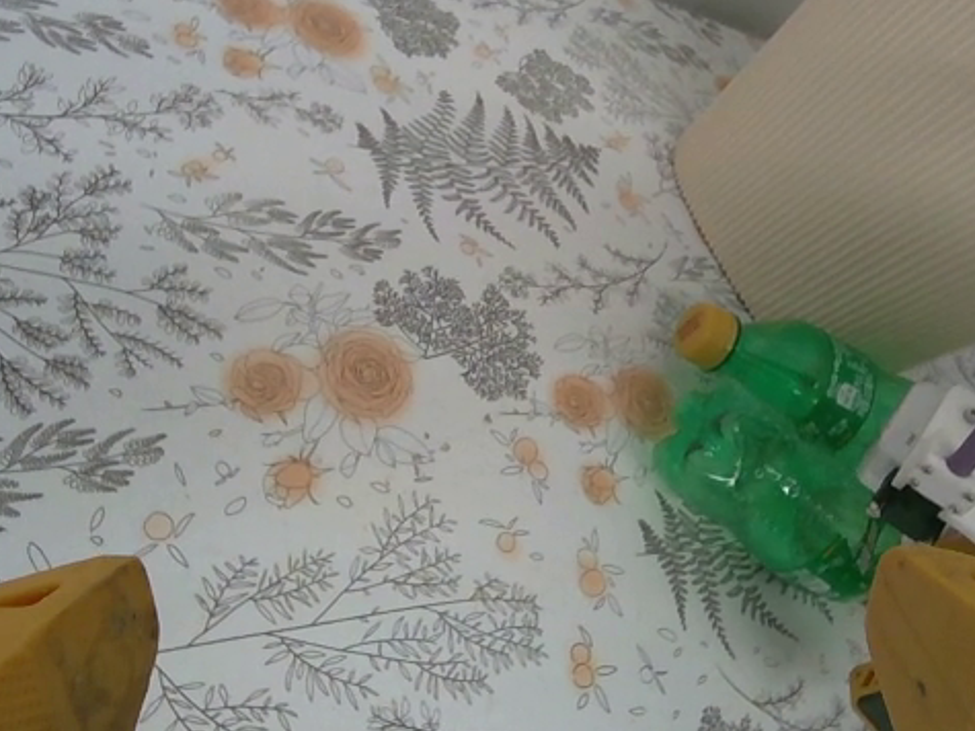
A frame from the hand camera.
(1) Tell me the gap between the fingertips and the bin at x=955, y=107. A rough figure will do.
Solution: 35 centimeters
